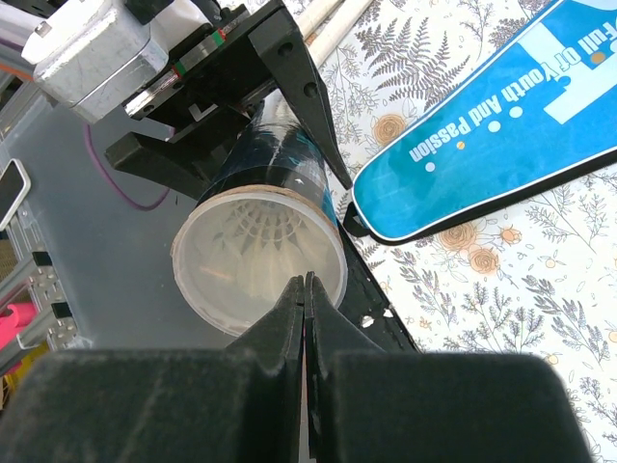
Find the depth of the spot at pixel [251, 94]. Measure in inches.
9.5 inches
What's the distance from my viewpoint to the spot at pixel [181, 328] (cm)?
57.6 centimetres
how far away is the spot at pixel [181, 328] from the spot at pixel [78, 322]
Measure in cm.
23.4 centimetres
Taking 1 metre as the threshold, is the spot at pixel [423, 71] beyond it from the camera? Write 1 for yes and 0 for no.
0
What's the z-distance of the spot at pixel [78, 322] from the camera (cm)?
66.7 centimetres
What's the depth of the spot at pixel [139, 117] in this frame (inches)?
8.2 inches
